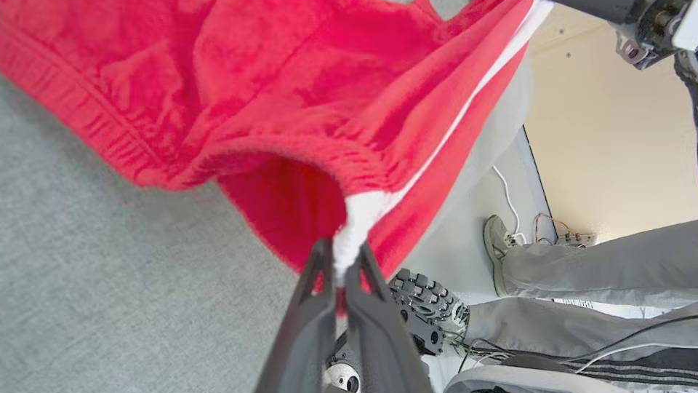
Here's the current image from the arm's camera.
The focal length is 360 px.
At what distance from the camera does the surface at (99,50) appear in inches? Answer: 5 in
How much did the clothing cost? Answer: I can't tell its price from the photo.
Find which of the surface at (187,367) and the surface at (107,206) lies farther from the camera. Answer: the surface at (187,367)
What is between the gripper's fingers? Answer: Part of the red fabric
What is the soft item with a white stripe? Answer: It looks like a red piece of clothing with ribbed edges.
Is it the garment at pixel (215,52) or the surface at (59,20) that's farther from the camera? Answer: the garment at pixel (215,52)
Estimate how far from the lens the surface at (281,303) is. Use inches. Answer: 8 in
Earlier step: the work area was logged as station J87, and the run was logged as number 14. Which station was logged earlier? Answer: Station J87
